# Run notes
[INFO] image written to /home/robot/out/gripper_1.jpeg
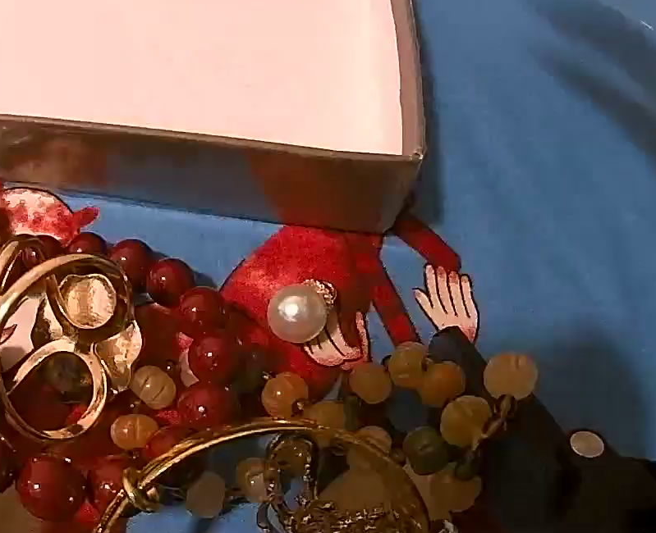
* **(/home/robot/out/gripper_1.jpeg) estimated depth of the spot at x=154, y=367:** 10.2 cm
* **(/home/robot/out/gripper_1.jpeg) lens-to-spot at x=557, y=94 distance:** 18.6 cm
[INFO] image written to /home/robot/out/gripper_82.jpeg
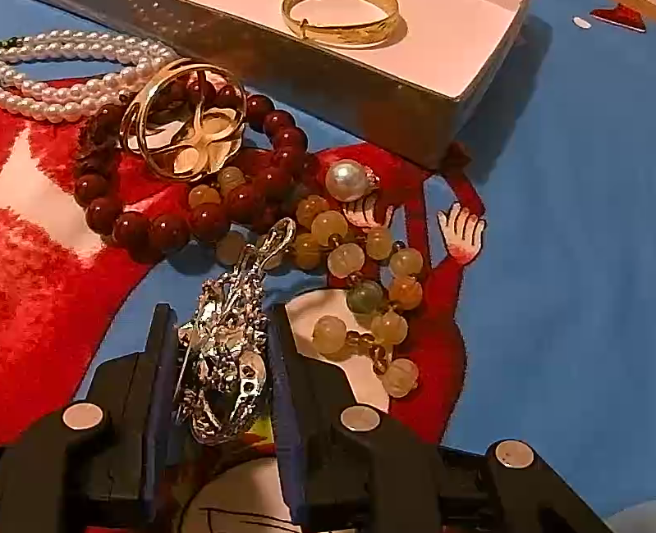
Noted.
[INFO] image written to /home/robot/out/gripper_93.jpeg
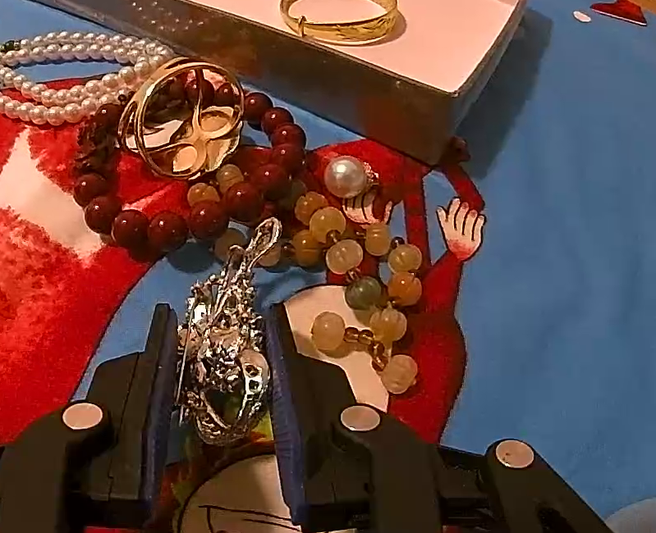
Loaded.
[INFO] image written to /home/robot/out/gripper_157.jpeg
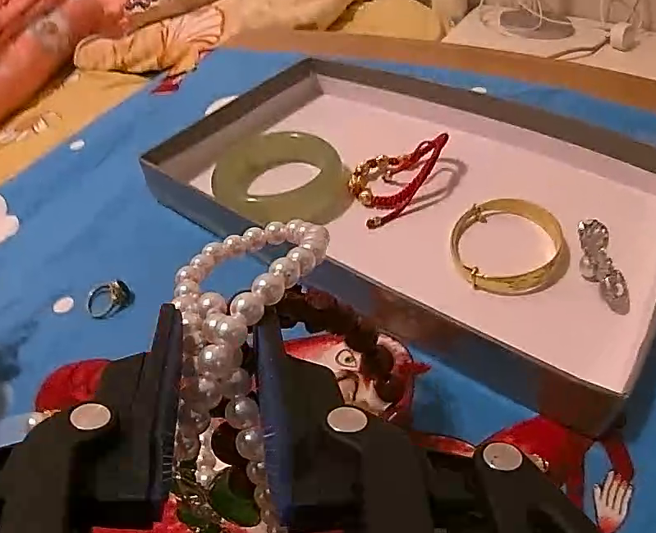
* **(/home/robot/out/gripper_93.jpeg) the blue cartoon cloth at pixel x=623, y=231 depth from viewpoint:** 17.2 cm
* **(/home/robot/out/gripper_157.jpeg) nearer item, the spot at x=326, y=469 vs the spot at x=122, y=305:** the spot at x=326, y=469
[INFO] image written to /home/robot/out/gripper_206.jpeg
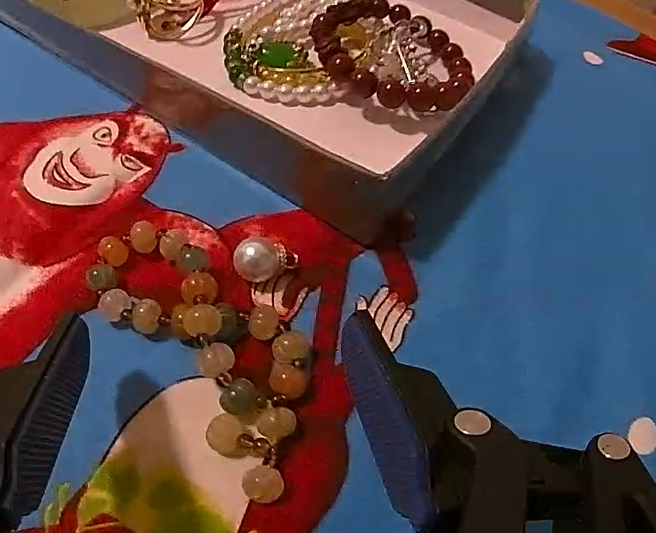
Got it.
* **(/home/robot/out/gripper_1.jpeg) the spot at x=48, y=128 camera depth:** 10.1 cm
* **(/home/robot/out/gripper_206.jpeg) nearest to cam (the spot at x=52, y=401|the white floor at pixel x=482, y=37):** the spot at x=52, y=401
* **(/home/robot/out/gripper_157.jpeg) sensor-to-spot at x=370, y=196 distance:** 27.9 cm
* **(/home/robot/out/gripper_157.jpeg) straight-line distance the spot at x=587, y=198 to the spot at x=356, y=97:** 19.0 cm
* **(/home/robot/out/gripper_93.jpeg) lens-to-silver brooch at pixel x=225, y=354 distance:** 11.4 cm
